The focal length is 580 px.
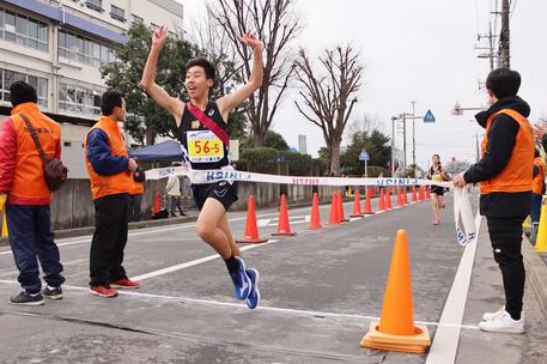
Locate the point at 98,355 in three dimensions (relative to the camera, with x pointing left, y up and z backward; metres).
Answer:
(1.08, -1.07, -3.57)

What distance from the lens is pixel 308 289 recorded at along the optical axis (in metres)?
5.84

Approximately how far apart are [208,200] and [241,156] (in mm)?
23308

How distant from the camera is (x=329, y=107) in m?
38.9

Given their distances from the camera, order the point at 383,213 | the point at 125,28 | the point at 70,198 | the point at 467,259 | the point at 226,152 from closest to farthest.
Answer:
the point at 226,152 → the point at 467,259 → the point at 70,198 → the point at 383,213 → the point at 125,28

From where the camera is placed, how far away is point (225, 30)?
1161 inches

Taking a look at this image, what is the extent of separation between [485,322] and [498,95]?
1.67 m

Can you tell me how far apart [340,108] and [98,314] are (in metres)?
35.1

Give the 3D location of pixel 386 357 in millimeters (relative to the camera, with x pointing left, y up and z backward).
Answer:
(-704, -1099, -3665)

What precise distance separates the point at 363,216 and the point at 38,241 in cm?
1280

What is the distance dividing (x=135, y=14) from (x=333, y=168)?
18920mm

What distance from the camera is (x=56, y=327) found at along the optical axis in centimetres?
416

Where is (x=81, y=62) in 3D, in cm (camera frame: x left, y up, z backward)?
(1233, 767, -3678)

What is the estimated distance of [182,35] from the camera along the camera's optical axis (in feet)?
91.0

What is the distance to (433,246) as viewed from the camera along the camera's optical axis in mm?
9949

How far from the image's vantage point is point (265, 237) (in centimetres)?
1091

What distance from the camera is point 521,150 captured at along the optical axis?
4071 millimetres

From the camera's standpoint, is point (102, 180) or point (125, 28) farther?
point (125, 28)

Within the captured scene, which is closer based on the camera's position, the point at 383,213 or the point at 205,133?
the point at 205,133

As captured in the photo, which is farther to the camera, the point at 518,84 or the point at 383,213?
the point at 383,213

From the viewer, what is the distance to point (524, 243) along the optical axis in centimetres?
910

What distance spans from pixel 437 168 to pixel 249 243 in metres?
8.70

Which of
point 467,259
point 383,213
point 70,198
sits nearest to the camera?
point 467,259
